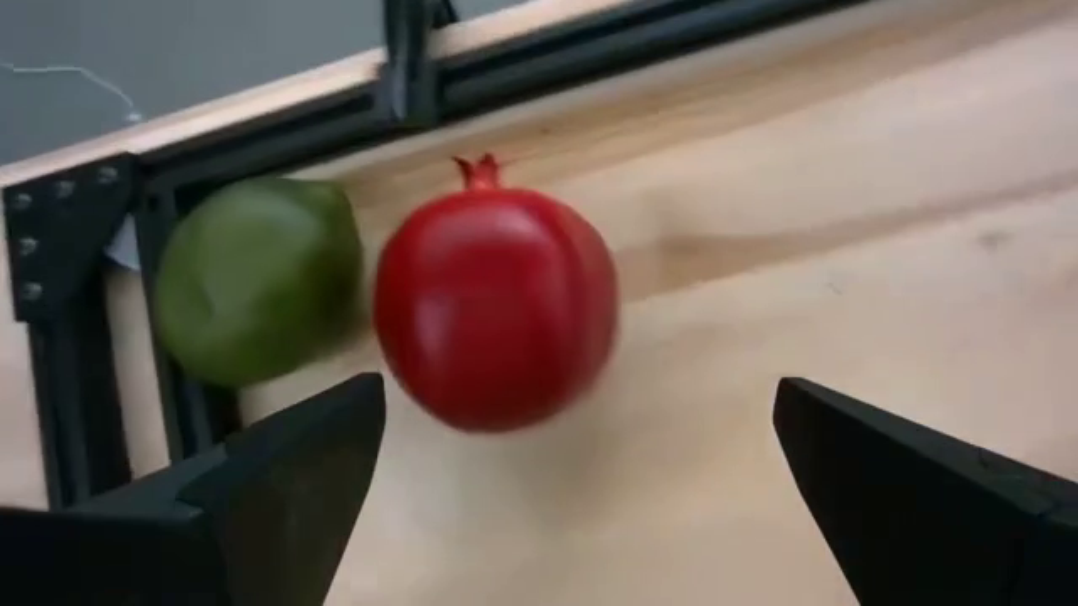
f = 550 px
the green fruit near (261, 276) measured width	3.3 inches.
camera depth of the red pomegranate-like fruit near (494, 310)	6.4 inches.
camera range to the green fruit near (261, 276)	7.5 inches.
